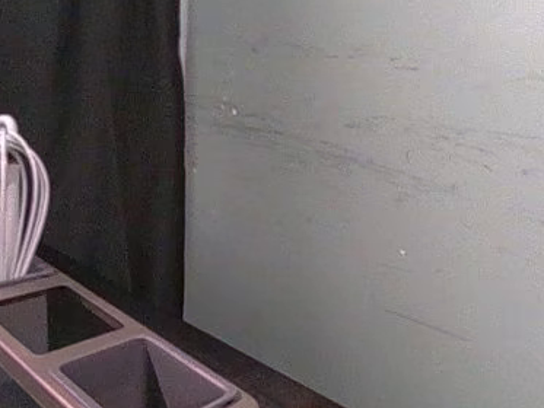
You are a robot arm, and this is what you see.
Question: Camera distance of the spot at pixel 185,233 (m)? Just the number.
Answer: 1.045

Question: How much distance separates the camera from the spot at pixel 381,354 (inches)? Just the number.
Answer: 32.2

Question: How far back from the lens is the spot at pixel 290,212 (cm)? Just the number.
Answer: 88.0

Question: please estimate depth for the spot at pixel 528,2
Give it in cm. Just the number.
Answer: 62.0

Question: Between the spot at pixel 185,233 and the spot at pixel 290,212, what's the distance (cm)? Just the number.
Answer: 25.2

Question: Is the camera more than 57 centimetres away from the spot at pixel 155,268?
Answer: yes

